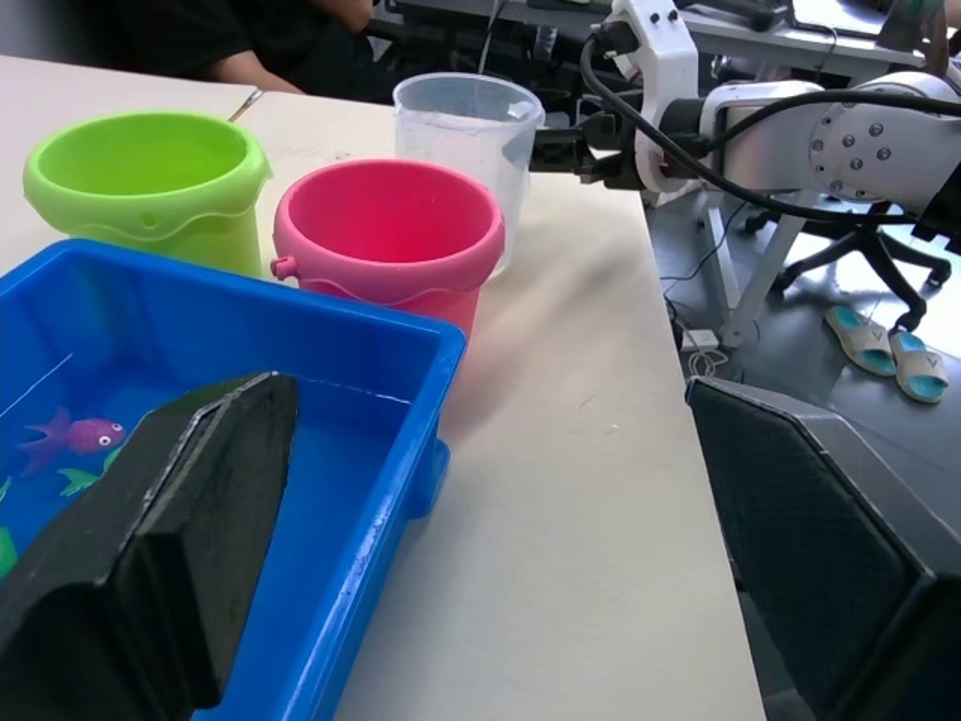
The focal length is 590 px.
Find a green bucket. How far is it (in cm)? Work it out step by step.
Position in the image: (105, 199)
Edges: (33, 152), (254, 201)
Apparent span = sqrt((254 - 33)^2 + (201 - 152)^2) = 226 px
Real span ≈ 10.7 cm
Depth = focal length * real span / apparent span = 590 * 10.7 / 226 = 27.9 cm
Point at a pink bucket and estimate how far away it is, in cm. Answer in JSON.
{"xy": [398, 233], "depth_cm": 34.6}
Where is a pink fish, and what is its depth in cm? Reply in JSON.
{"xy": [87, 436], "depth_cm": 26.5}
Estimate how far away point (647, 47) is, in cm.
34.7
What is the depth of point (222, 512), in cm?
6.6
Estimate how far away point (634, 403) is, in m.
0.347
